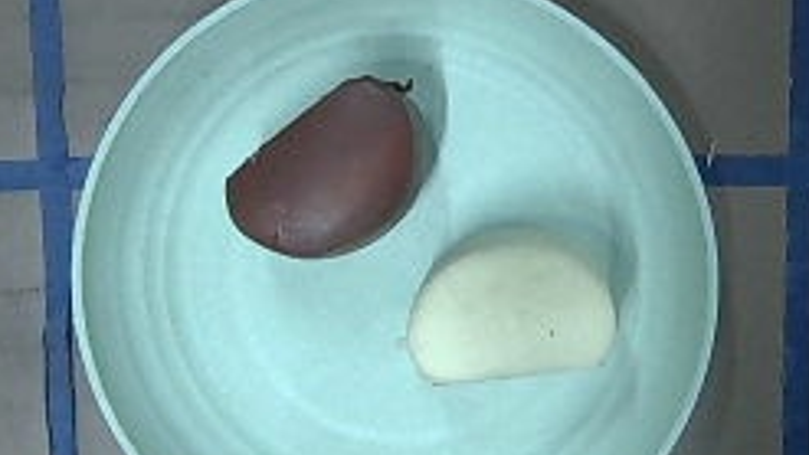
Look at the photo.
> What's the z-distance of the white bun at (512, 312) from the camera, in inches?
17.7 inches
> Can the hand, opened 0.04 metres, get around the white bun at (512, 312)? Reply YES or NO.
NO
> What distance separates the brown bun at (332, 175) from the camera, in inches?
17.6 inches
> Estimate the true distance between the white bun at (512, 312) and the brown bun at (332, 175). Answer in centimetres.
6.7 centimetres
